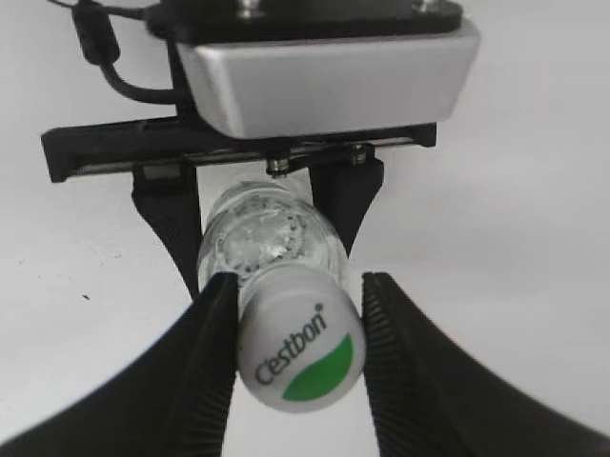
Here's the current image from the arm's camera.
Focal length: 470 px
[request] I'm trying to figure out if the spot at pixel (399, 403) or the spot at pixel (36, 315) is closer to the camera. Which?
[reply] The spot at pixel (399, 403) is closer.
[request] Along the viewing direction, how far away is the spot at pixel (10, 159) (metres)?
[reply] About 0.252 m.
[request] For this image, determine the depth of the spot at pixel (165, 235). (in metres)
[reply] That's 0.167 m.
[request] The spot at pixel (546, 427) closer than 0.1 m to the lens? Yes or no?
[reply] Yes
